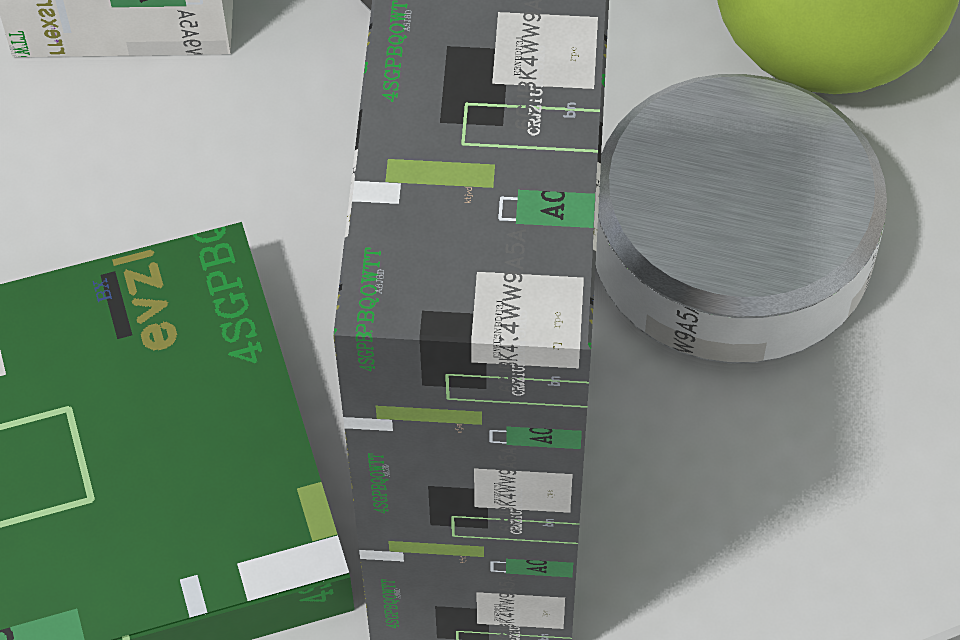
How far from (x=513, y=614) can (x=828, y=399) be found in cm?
12.4

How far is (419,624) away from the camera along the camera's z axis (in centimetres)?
63.5

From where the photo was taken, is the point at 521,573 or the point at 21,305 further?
the point at 21,305

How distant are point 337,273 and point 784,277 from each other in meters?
0.136

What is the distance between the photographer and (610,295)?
0.698 metres

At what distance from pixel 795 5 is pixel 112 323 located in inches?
8.65

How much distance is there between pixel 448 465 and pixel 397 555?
0.054m

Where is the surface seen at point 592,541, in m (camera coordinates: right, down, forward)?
(0.032, 0.062, 0.664)

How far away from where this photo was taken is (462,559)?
0.597 m

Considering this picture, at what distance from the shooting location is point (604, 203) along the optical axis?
682 mm

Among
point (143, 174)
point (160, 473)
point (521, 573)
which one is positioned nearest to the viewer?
point (521, 573)

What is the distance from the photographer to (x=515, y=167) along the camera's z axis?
525mm

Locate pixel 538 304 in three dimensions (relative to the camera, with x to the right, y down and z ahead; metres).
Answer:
(0.013, -0.003, 0.506)

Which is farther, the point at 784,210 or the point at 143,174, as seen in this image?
the point at 143,174

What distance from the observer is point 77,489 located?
647 millimetres

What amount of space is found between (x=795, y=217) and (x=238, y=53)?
19.2 centimetres

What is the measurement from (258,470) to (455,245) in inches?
6.21

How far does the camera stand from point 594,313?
702 millimetres

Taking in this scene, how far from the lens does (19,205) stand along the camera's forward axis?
723 millimetres

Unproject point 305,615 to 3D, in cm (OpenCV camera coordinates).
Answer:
(-4.8, 8.1, 64.7)

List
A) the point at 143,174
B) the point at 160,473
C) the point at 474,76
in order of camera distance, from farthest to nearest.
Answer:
the point at 143,174 → the point at 160,473 → the point at 474,76

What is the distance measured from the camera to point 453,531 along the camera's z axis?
584mm

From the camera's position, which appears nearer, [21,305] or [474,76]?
[474,76]
